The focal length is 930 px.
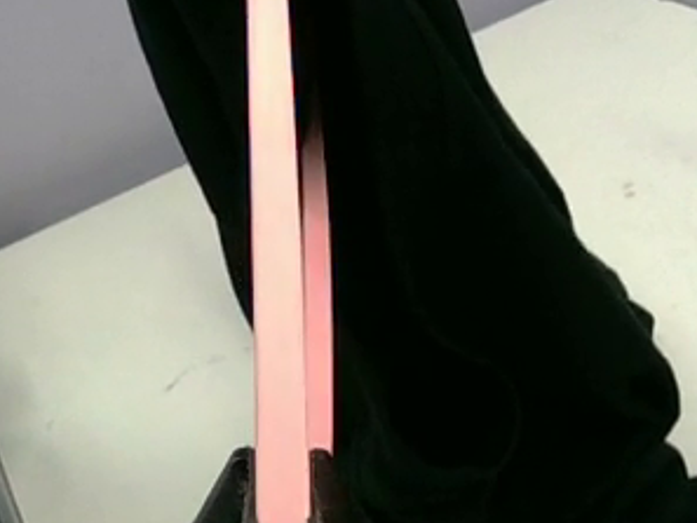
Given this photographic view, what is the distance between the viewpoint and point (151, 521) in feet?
1.64

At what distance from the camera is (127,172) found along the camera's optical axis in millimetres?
846

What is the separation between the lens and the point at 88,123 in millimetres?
808

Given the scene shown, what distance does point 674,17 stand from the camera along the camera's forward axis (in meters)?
0.87

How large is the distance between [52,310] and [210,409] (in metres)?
0.19

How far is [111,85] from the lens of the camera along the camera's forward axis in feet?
2.64

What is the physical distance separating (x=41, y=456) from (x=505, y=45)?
573 millimetres

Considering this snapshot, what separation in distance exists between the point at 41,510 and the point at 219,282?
0.708 feet

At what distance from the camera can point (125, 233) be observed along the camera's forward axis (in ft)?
2.45

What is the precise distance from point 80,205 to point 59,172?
0.04 meters

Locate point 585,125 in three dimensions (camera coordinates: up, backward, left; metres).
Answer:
(0.106, -0.749, -0.186)

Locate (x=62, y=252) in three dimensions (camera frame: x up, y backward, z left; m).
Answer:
(0.007, -0.743, 0.234)

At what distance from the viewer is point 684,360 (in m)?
0.53

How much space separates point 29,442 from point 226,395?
0.13m

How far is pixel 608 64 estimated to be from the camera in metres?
0.82

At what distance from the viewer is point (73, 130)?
2.637ft

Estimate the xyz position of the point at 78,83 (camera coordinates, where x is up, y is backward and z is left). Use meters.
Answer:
(0.151, -0.788, 0.231)
